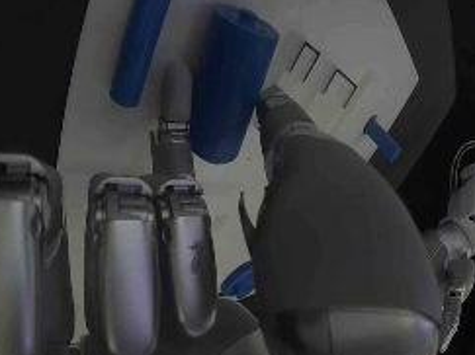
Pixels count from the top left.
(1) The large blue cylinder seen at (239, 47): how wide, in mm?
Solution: 30
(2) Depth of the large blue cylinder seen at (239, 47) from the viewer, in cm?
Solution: 10.9
